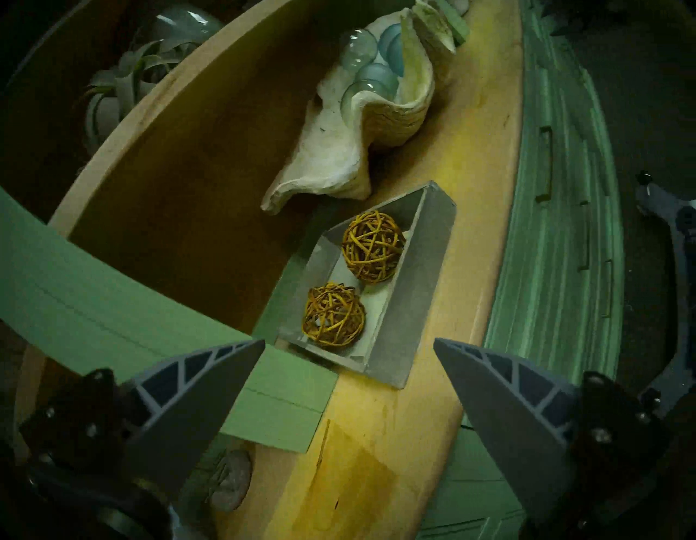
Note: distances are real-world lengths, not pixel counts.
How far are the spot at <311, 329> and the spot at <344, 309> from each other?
That's roughly 4.5 centimeters.
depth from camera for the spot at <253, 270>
About 56.7 centimeters.
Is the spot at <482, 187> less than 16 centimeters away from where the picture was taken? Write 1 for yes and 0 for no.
0
